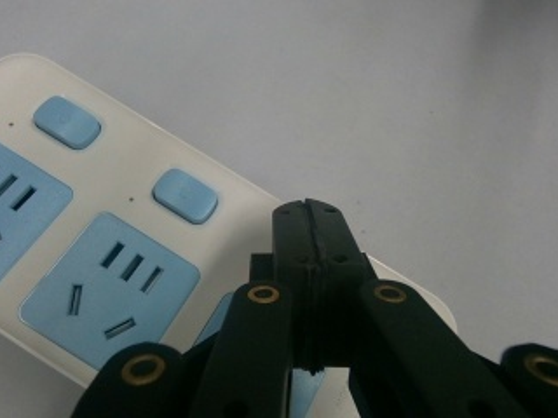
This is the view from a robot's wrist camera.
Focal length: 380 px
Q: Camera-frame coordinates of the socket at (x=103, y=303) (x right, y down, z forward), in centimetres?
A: (-4.4, 2.5, 10.0)
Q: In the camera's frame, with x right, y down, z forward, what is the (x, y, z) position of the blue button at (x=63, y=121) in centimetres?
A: (-6.2, -2.7, 11.4)
